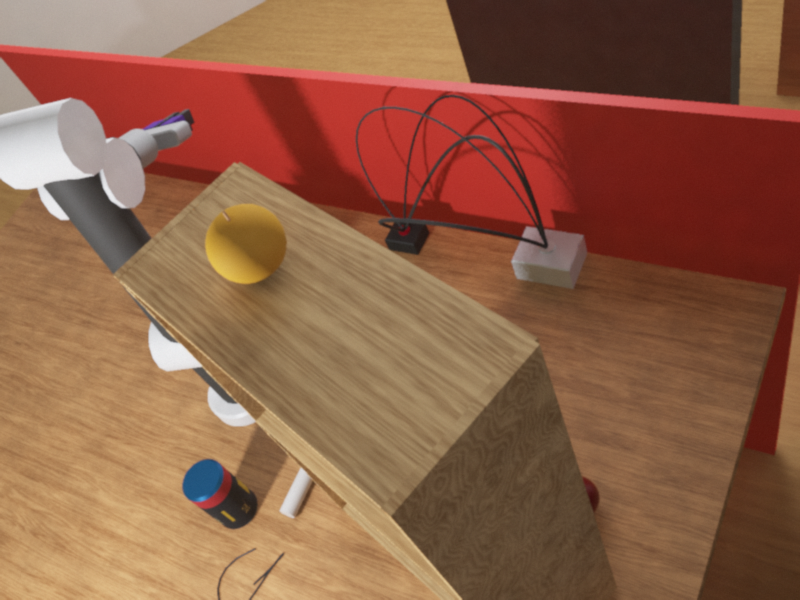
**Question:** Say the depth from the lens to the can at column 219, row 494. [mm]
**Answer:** 1162 millimeters

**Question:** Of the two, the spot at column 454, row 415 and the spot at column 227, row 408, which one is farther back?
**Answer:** the spot at column 227, row 408

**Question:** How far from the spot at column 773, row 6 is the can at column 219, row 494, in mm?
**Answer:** 2325 millimeters

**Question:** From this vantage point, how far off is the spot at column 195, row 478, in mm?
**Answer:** 1173 millimeters

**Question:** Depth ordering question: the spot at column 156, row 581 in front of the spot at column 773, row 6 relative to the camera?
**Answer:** yep

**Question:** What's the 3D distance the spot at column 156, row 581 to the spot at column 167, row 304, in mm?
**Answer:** 696 millimeters

